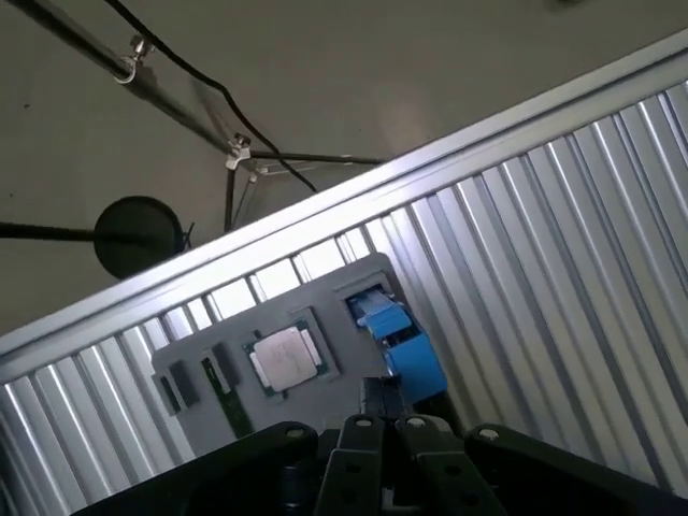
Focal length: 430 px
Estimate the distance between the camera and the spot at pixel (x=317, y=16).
115.4 centimetres
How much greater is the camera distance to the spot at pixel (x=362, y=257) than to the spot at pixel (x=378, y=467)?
25.6 centimetres
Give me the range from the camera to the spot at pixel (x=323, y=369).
32.8 centimetres
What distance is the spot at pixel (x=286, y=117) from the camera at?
113.9 centimetres
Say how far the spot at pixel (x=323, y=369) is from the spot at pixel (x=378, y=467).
24.6 centimetres
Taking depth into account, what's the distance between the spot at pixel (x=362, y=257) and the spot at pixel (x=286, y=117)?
90.2 centimetres
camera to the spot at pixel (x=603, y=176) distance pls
34.1 centimetres
